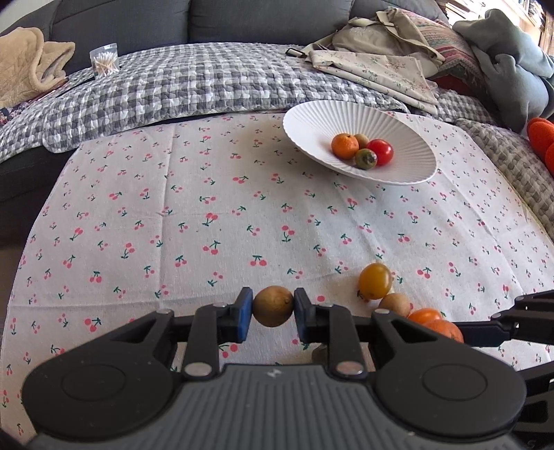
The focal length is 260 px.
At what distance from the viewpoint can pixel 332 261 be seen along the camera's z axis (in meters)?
0.225

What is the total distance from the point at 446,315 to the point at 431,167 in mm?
187

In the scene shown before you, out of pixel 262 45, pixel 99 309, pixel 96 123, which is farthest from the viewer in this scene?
pixel 262 45

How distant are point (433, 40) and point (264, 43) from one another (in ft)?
1.830

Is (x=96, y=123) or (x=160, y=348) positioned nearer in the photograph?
(x=160, y=348)

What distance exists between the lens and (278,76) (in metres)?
0.414

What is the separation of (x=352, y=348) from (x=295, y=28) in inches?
36.99

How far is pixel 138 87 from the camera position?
0.358 metres

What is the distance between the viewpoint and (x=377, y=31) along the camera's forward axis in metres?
0.587

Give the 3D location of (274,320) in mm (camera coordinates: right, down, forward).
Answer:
(0, 48, 135)

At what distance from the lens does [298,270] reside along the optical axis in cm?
21.8

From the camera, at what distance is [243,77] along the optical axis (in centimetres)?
39.7

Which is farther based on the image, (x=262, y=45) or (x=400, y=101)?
(x=262, y=45)

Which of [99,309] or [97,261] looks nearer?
[99,309]

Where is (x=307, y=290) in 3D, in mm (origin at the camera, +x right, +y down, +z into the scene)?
(28, 48, 206)

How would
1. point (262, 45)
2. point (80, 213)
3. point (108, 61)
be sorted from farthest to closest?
1. point (262, 45)
2. point (108, 61)
3. point (80, 213)

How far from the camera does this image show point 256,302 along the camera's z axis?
13.9 cm

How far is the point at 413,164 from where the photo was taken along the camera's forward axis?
29.8cm

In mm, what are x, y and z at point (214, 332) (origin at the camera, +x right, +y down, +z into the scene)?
(-20, 34, 81)

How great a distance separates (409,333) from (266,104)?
414 mm

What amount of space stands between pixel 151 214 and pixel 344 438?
26.2 cm

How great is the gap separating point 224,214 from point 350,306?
5.84 inches

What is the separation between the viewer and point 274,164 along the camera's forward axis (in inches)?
12.26
